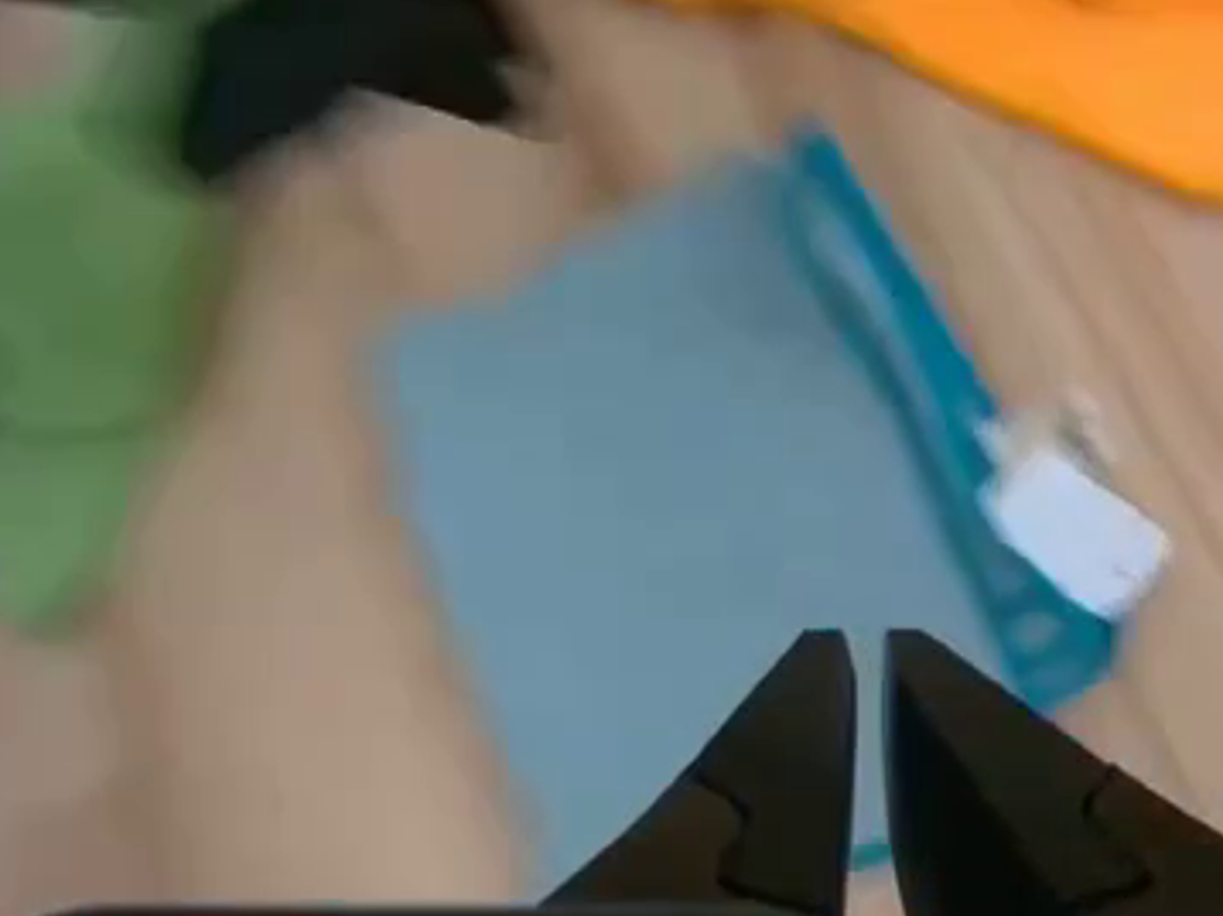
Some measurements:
Versus the white tag, is the light blue microfiber towel at (681, 422) further right or further left in the image? -> left
Pretend the robot grabs the orange cloth at (1142, 8) and brings it to the light blue microfiber towel at (681, 422). Does the gripper carry it left or right in the frame? -> left
Hey, can you tell me if the white tag is narrower than 5 cm? Answer yes or no. -> yes
Is the white tag down or up from the orange cloth at (1142, 8), going by the image? -> down
